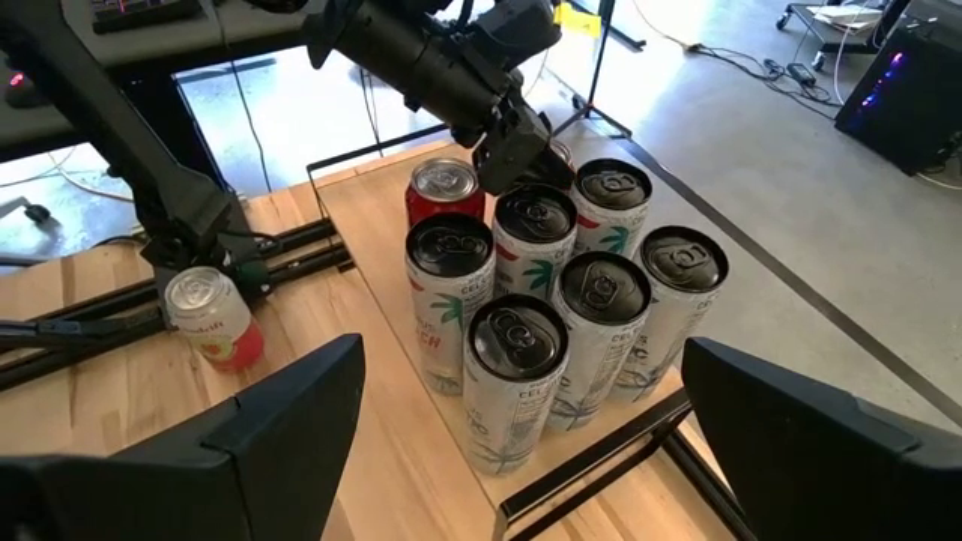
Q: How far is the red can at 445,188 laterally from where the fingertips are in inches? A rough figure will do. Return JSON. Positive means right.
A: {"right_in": -2}
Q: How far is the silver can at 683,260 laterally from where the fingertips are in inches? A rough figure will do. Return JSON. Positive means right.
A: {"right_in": 4}
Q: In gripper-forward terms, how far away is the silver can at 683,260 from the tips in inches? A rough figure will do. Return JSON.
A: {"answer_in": 7}
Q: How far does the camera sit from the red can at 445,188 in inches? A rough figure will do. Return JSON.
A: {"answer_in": 15}
